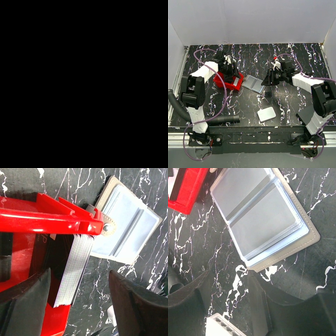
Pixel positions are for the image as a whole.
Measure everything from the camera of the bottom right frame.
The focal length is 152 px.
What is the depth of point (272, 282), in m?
0.204
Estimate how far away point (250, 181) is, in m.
0.191
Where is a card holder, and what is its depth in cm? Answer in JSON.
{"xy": [264, 220], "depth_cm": 18.3}
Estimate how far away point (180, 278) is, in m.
0.385
